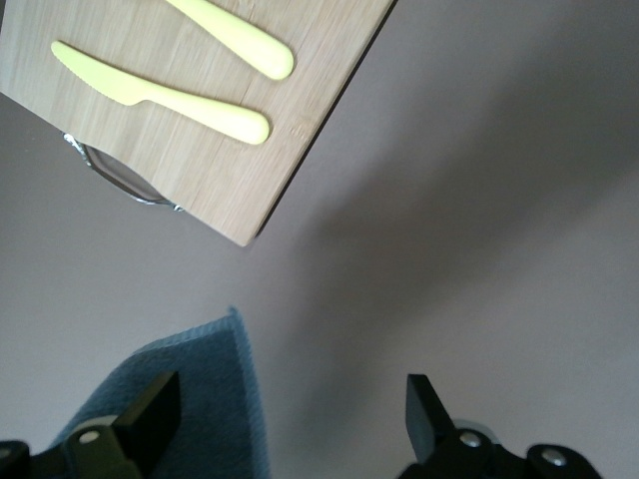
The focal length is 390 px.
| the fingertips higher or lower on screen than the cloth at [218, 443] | higher |
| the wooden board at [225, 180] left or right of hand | left |
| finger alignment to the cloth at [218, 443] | 0.028 meters to the left; 0.013 meters down |
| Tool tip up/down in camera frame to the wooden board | up |
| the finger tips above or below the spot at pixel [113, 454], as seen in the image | above |
